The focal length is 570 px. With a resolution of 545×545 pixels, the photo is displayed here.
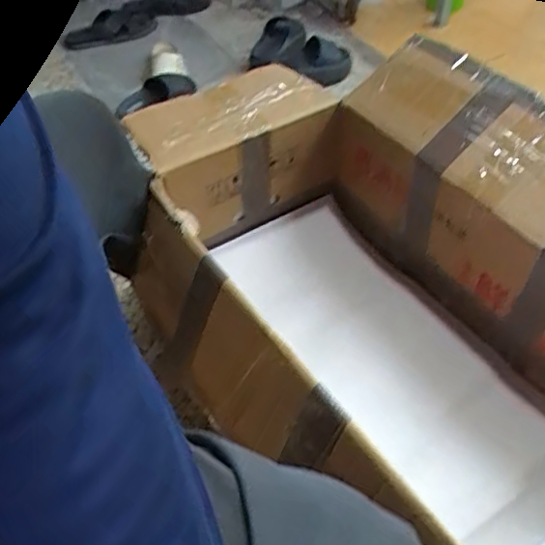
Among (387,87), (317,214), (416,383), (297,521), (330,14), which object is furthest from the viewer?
(330,14)

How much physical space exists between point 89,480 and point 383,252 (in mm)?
725

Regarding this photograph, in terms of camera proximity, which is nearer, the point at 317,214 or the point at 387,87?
the point at 387,87

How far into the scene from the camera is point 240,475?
33.4 centimetres

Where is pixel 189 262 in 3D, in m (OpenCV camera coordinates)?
(-0.096, -0.012, 0.660)

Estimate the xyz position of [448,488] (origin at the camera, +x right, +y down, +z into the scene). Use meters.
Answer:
(0.220, 0.270, 0.711)

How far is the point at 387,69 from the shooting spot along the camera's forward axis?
27.93 inches

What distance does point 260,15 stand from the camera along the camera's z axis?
1.458 meters

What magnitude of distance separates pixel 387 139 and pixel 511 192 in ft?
0.556

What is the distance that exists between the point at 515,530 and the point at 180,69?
45.91 inches

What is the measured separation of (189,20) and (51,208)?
1530 millimetres

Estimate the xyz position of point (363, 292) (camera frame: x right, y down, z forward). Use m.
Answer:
(0.140, 0.030, 0.872)

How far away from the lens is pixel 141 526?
22.0 centimetres

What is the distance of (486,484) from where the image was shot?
2.272ft

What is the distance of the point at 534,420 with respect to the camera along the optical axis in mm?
715

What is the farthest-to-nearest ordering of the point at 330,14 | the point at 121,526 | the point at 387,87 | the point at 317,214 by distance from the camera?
the point at 330,14 > the point at 317,214 > the point at 387,87 > the point at 121,526

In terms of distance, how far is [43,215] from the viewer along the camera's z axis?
0.727 ft

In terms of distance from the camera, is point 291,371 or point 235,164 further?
point 235,164

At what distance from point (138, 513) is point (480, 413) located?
627 mm

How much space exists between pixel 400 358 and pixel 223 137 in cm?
40.2

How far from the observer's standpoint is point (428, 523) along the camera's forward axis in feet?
1.470

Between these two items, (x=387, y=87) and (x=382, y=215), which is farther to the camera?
(x=382, y=215)

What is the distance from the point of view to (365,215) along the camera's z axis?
0.873m
